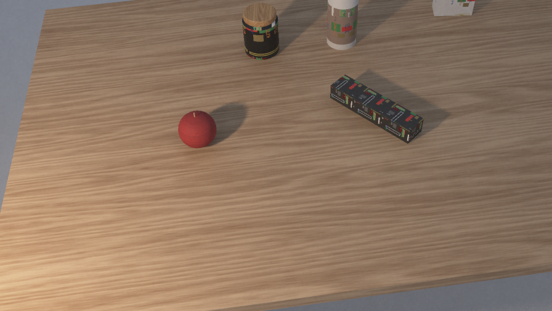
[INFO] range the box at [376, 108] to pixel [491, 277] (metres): 0.39
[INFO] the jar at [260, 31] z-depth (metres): 1.31
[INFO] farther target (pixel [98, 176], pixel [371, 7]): pixel [371, 7]
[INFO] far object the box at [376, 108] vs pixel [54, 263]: box at [376, 108]
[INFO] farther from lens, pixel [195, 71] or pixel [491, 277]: pixel [195, 71]
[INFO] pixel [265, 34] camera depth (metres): 1.32
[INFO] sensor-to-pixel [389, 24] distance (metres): 1.44
